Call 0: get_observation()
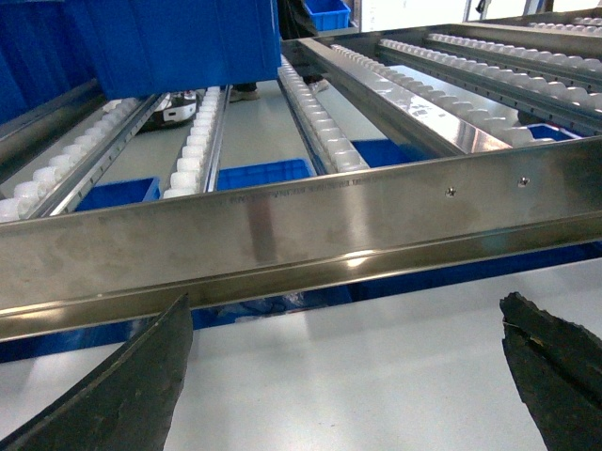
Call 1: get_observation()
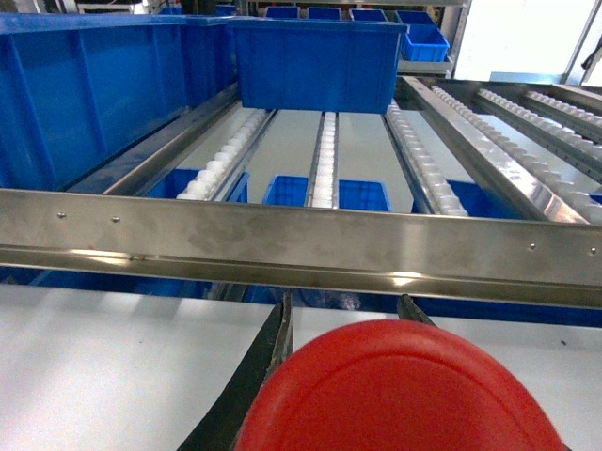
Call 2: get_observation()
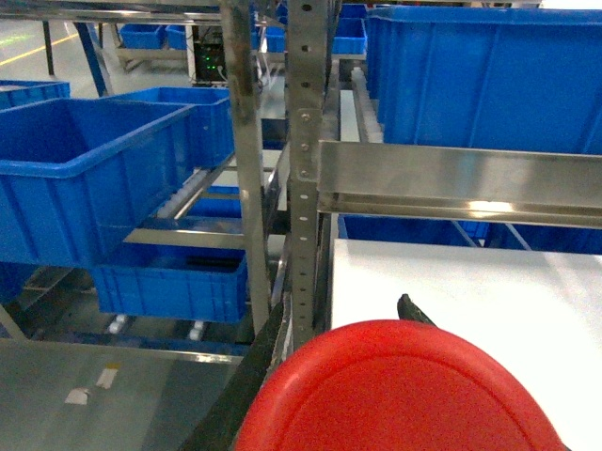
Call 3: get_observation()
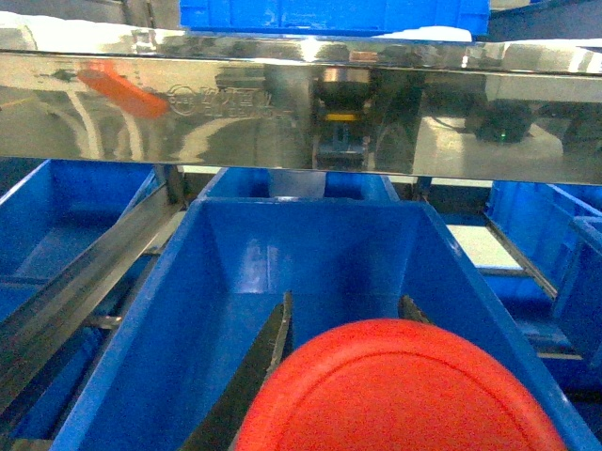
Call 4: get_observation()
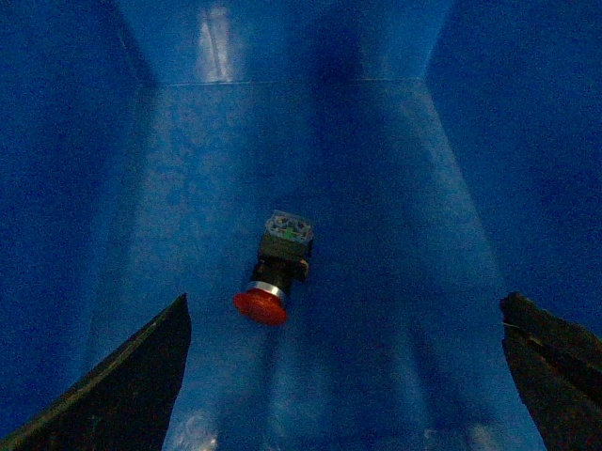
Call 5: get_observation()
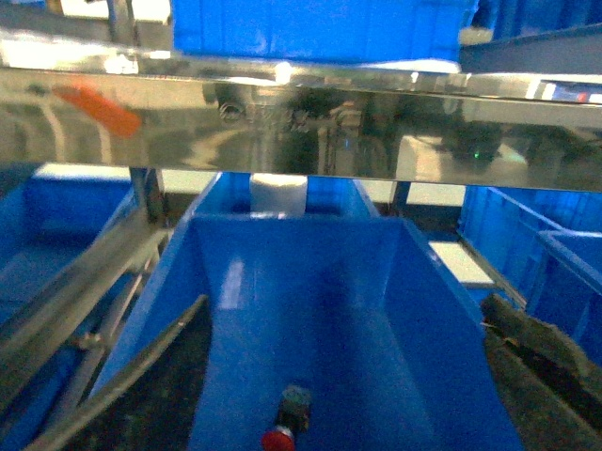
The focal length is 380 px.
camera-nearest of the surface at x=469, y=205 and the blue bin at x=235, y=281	The blue bin at x=235, y=281
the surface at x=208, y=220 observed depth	58.3 centimeters
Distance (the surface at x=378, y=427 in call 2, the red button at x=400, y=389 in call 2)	1.2 centimeters
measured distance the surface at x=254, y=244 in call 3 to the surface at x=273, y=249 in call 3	3.1 centimeters
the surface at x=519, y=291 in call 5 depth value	76.1 centimeters
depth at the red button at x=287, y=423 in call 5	42.6 centimeters
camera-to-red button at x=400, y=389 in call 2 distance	7.4 centimeters
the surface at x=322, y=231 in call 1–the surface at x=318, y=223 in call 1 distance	1.0 centimeters
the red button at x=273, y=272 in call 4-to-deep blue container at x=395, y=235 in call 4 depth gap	5.8 centimeters
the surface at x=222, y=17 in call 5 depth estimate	55.2 centimeters
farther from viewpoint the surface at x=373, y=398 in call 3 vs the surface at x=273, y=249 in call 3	The surface at x=273, y=249 in call 3
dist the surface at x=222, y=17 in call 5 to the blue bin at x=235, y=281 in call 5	40.4 centimeters
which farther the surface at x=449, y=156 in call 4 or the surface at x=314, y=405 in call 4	The surface at x=449, y=156 in call 4
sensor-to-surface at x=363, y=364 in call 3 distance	6.4 centimeters
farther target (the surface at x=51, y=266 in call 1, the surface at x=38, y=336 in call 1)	The surface at x=38, y=336 in call 1
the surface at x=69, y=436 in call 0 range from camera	6.3 centimeters
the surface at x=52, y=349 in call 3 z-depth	54.2 centimeters
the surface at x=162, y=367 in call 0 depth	8.3 centimeters
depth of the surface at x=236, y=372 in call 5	52.7 centimeters
